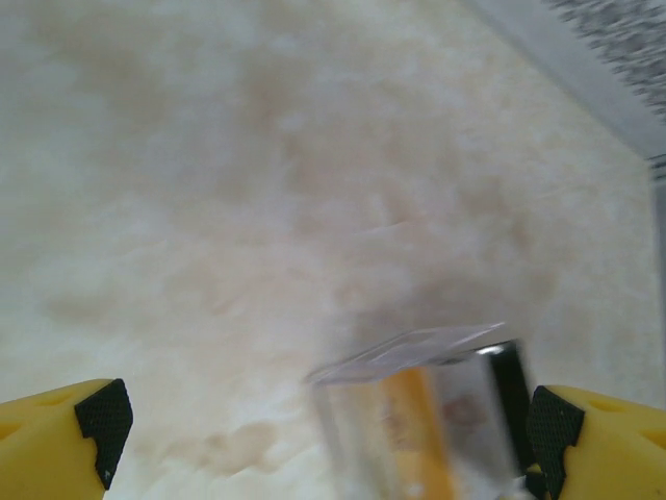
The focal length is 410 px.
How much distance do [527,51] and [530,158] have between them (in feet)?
0.450

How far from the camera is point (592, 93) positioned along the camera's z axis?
0.538m

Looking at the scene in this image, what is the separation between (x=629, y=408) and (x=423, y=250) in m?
0.252

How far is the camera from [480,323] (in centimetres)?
34.9

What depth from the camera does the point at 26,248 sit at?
0.186 meters

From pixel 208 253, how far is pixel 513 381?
0.201 metres

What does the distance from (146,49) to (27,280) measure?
0.140 m

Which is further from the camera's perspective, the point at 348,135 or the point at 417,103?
the point at 417,103

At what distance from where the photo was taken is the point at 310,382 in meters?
0.254

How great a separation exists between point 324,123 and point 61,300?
7.71 inches

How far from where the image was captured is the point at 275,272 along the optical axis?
0.253m

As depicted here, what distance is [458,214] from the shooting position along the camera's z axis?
1.166ft

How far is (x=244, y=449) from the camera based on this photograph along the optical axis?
226 mm

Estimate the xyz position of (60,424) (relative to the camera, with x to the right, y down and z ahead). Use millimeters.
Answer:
(-47, 30, 71)

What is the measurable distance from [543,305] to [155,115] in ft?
1.256

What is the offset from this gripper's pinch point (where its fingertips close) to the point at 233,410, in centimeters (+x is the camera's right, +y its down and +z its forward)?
(-5.2, 5.3, 13.2)

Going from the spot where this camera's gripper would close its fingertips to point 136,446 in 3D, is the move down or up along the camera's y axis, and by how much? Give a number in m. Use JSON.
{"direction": "down", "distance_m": 0.060}

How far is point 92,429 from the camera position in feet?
0.262

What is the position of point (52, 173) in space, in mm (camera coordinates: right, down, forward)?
(-133, -39, 197)

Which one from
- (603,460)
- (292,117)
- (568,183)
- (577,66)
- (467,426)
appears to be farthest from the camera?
(577,66)

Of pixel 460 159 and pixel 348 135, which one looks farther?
pixel 460 159

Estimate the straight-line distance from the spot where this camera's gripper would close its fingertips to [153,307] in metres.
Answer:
0.149

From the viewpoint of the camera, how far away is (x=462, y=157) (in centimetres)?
37.1

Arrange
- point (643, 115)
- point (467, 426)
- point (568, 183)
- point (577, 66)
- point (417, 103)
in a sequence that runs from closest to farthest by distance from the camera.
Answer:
point (467, 426) < point (417, 103) < point (568, 183) < point (577, 66) < point (643, 115)

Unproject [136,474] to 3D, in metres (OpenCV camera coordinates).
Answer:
(-0.092, 0.107, 0.196)

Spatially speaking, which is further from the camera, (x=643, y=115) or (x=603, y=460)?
(x=643, y=115)

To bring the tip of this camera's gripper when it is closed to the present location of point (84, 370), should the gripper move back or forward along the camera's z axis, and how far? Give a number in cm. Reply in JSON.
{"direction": "forward", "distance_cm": 9.8}
